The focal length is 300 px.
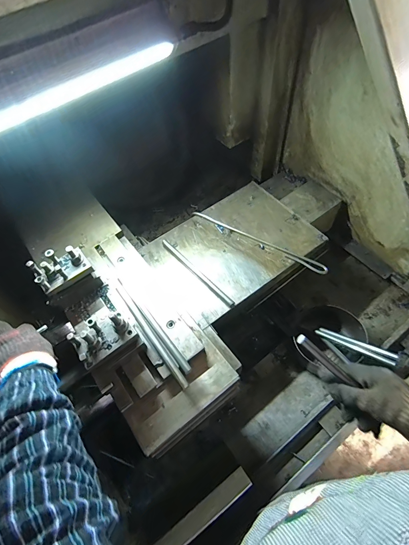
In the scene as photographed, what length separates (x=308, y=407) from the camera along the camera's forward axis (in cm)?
78.1

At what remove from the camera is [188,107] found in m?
1.031

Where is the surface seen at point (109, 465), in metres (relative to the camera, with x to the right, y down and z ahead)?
(-0.230, 0.465, 0.718)

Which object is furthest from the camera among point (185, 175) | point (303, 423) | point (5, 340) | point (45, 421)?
point (185, 175)

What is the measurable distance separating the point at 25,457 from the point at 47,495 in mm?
43

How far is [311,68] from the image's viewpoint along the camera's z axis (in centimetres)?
78.9

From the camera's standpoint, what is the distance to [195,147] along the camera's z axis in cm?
112.3

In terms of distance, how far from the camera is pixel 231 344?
37.21 inches

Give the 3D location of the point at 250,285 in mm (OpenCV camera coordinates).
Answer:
(109, 31, 723)

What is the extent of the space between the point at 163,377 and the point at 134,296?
17.6cm

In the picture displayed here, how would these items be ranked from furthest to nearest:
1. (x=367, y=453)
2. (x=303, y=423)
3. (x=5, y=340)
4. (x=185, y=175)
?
1. (x=367, y=453)
2. (x=185, y=175)
3. (x=303, y=423)
4. (x=5, y=340)

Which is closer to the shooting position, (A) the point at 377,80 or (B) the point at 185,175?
(A) the point at 377,80

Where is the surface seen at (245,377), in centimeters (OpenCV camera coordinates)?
(11.1, 29.0, 82.8)

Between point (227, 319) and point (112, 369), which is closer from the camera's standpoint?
point (112, 369)

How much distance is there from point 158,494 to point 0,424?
567mm

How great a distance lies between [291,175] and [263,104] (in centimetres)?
26.2

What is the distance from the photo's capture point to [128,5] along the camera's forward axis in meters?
0.473

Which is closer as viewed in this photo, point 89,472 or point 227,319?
point 89,472

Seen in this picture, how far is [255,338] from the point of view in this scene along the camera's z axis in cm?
93.2

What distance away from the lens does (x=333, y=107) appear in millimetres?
794

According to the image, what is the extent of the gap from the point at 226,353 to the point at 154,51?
1.923 ft

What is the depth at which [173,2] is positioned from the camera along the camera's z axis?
0.536m

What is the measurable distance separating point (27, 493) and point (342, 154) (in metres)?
0.960
